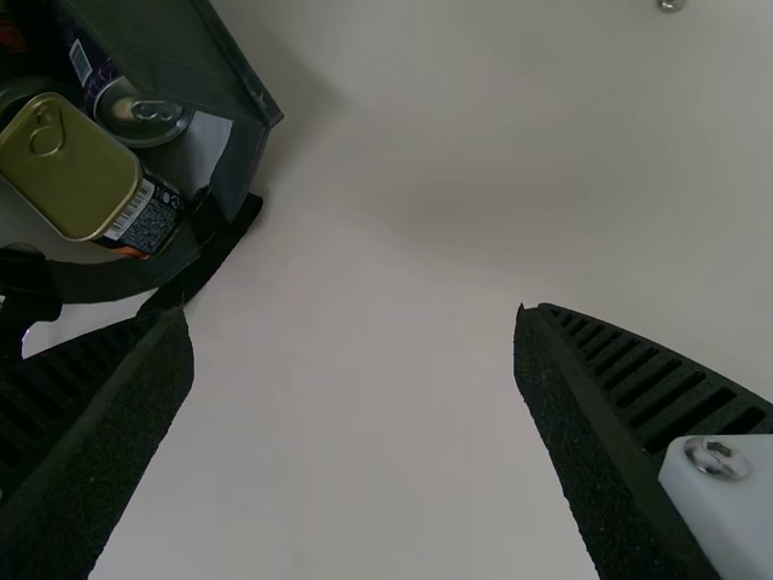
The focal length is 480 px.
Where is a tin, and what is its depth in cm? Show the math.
Pixel: (71, 167)
Edge pixels: (52, 225), (120, 144)
Apparent span = √((120 − 52)² + (225 − 144)²) = 106 px
Actual span ≈ 5.6 cm
Distance = focal length × actual span / apparent span = 480 × 5.6 / 106 = 25.4 cm
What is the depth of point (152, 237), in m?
0.271
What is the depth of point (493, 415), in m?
0.230
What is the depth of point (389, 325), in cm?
24.9
